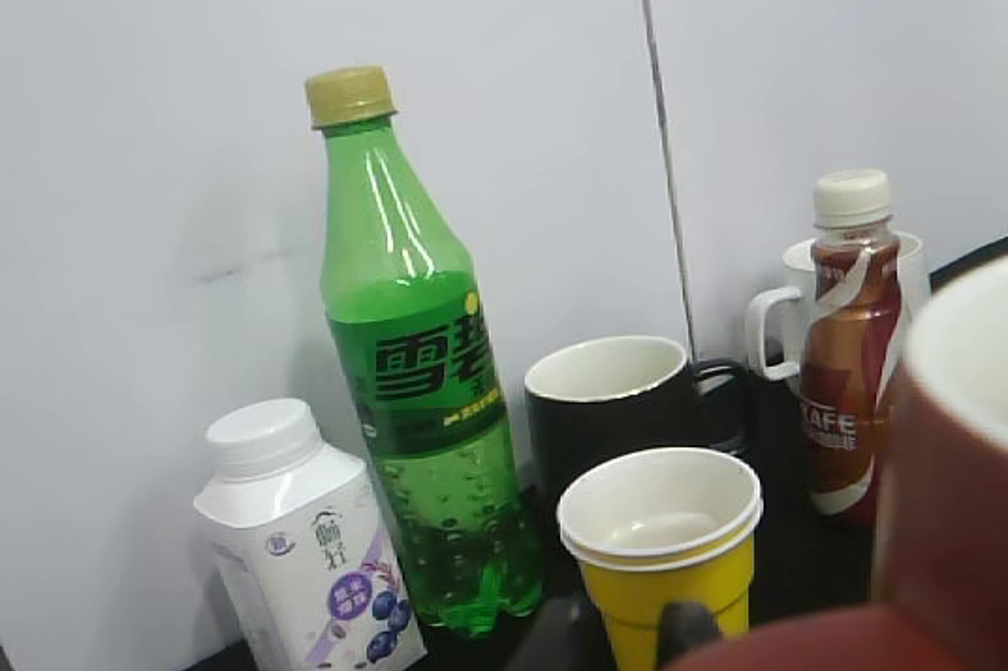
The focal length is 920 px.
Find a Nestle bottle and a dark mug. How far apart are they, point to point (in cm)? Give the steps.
Nestle bottle: pixel (854, 333), depth ≈ 40.6 cm
Dark mug: pixel (578, 405), depth ≈ 41.5 cm
Difference across the image ≈ 12.5 cm
Depth difference = 41.5 − 40.6 = 0.9 cm
Total distance = √(difference across the image² + depth difference²) = √(12.5² + 0.9²) = 12.5 cm
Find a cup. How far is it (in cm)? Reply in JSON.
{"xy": [659, 525], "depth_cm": 36.2}
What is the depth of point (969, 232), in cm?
81.5
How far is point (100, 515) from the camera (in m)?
0.387
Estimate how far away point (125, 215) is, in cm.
37.2
